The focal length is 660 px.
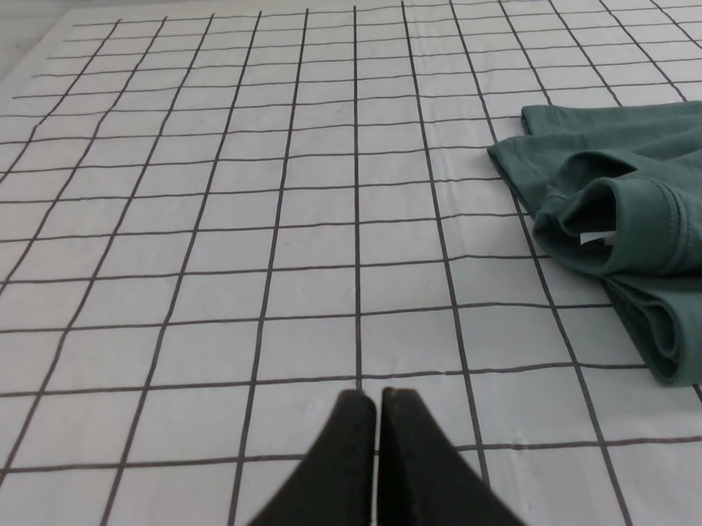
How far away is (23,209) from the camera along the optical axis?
0.413 metres

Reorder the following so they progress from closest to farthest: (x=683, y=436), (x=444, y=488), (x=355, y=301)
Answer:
(x=444, y=488) → (x=683, y=436) → (x=355, y=301)

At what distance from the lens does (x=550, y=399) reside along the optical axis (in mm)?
273

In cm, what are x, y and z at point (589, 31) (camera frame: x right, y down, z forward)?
(20.9, -20.3, 57.9)

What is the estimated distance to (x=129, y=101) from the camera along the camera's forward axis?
528 millimetres

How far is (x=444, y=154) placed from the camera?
1.425ft

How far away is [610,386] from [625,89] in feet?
0.968

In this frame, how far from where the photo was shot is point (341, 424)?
9.9cm

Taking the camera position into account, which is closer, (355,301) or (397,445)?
(397,445)

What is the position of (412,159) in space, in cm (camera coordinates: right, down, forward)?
(4.0, -6.8, 43.2)

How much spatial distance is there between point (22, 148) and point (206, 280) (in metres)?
0.220

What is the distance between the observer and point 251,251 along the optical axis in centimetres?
36.6

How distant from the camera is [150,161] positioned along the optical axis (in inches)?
17.80

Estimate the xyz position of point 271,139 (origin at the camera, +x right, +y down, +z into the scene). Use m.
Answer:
(-0.056, -0.086, 0.465)

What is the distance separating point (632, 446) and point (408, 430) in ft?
0.629

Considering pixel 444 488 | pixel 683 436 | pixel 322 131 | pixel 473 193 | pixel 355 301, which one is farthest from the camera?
pixel 322 131

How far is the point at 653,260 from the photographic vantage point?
0.908 ft

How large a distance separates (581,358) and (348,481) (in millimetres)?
231

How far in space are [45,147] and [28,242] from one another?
0.118 metres

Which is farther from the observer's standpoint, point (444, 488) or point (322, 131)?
point (322, 131)

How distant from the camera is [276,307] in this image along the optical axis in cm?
32.9

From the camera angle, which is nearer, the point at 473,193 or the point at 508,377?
the point at 508,377

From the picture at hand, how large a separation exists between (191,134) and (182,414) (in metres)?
0.256
